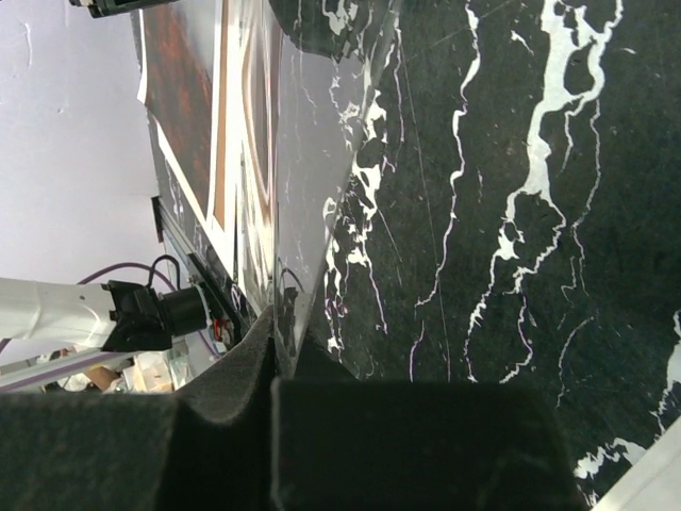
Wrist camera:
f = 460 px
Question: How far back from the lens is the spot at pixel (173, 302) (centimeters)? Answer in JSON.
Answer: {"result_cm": 59.4}

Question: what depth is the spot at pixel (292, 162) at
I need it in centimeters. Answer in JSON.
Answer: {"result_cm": 32.1}

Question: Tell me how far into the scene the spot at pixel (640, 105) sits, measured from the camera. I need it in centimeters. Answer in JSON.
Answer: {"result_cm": 13.2}

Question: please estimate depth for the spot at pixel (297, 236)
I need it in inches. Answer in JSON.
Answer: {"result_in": 13.5}

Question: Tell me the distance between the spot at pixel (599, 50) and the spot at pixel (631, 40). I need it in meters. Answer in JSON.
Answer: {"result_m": 0.009}

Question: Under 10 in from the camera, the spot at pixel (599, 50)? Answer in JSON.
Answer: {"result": true}

